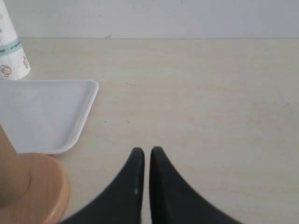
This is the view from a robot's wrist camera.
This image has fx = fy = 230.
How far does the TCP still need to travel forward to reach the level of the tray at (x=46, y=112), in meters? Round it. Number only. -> 0.28
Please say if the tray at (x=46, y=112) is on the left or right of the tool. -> left
